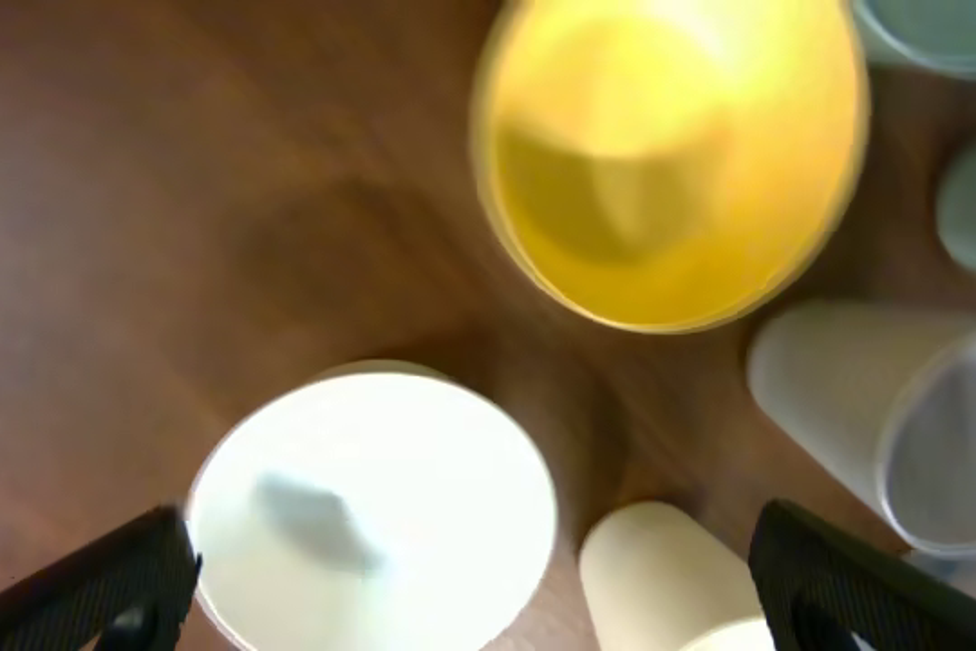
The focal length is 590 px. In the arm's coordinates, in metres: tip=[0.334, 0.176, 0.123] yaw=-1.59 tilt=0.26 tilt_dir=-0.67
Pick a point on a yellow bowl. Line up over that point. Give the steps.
Yellow bowl: pixel (667, 163)
Going straight down, the gripper lands at: (421, 327)
Offset right in the image ≈ 0.093 m
Offset up in the image ≈ 0.062 m
Image right, in the arm's axes = (cos(yaw), sin(yaw)) = (cos(-1.59), sin(-1.59)) = (-0.019, -1.000)
Image up, in the arm's axes = (-sin(yaw), cos(yaw)) = (1.000, -0.019)
Move = offset right × image right + offset up × image up = 0.093 × (-0.019, -1.000) + 0.062 × (1.000, -0.019) = (0.060, -0.094) m
Target = tip + move = (0.334, 0.176) + (0.060, -0.094) = (0.394, 0.082) m
Length of the move = √(0.060² + (-0.094)²) = 0.112 m
Lined up to begin with (within 0.02 m)? 0.112 ≥ 0.02, so no
